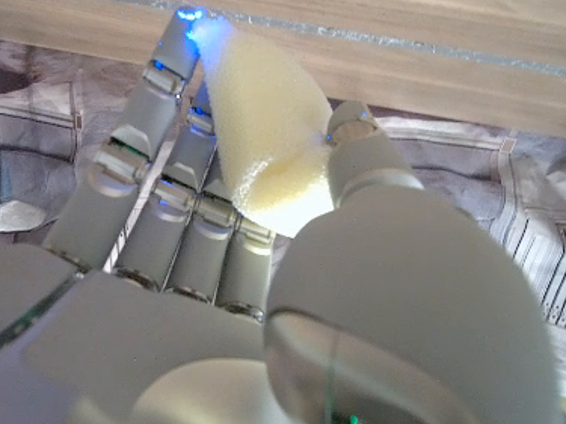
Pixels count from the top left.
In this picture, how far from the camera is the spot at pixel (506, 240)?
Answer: Roughly 714 millimeters.
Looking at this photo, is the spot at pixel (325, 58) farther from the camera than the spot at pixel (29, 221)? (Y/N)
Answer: N
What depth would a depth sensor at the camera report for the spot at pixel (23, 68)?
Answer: It's 506 millimeters away.
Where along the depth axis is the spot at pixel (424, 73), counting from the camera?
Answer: 423 millimeters from the camera.
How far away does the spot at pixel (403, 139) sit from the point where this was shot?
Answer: Looks like 672 millimeters.
